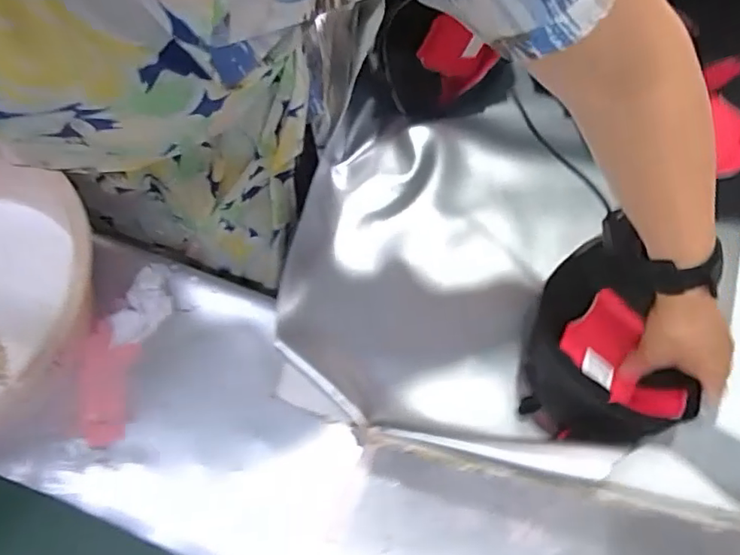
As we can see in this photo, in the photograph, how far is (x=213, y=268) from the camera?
683 millimetres

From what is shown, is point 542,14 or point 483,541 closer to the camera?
point 542,14

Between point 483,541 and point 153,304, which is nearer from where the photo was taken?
point 483,541

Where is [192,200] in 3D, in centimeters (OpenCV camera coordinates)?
(-19.6, -8.5, 60.9)

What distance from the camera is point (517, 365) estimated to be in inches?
23.30

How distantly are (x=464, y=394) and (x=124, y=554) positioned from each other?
0.390m

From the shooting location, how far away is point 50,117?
0.295 metres

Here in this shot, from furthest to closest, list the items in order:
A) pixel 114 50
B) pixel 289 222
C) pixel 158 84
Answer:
pixel 289 222
pixel 158 84
pixel 114 50

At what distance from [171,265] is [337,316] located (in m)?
0.187

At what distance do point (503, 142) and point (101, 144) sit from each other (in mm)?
483

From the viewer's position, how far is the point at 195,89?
0.303m

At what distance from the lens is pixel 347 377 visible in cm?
57.4

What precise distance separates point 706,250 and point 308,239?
1.204 feet

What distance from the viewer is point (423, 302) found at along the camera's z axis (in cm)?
62.1

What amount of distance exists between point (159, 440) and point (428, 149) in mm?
439

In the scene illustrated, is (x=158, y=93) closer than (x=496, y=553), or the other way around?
(x=158, y=93)

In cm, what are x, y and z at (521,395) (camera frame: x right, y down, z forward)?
(15.5, 12.1, 57.9)

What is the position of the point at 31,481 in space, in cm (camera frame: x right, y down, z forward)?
(-32.4, 19.5, 52.6)

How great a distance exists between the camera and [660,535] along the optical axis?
21.32 inches

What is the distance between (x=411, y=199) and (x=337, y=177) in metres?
0.092

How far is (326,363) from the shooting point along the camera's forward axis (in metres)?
0.572

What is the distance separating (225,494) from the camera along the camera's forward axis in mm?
524

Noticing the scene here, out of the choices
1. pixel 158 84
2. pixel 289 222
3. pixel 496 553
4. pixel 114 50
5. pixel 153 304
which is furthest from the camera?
pixel 289 222
